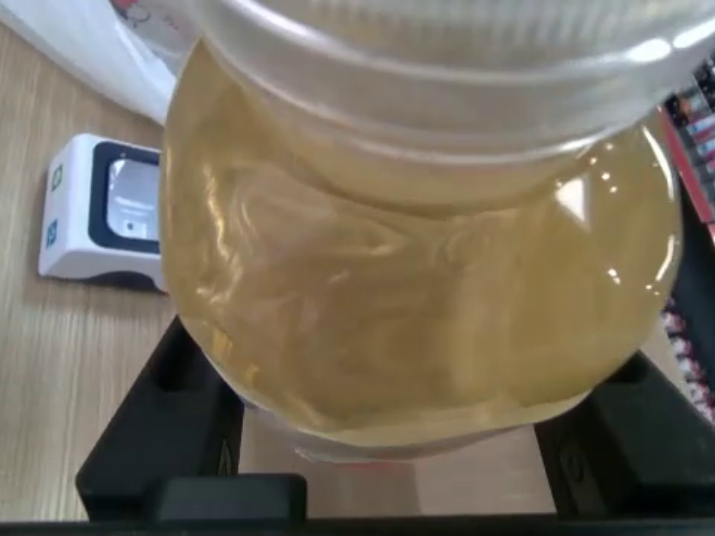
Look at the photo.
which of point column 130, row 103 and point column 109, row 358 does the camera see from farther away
point column 130, row 103
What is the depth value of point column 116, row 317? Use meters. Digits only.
0.340
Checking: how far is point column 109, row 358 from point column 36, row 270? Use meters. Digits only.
0.076
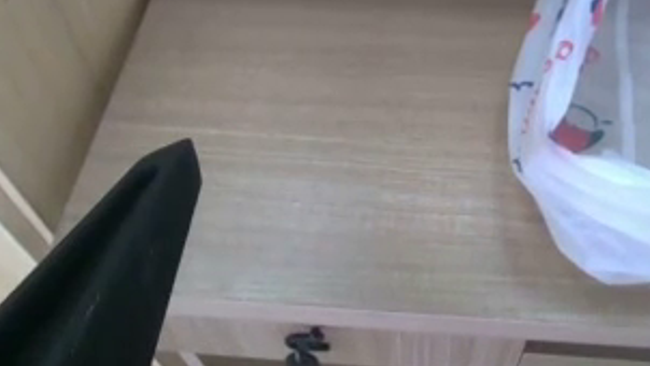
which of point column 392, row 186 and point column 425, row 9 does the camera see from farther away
point column 425, row 9
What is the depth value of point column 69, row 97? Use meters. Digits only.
0.523
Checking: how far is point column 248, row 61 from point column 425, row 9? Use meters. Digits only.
0.146
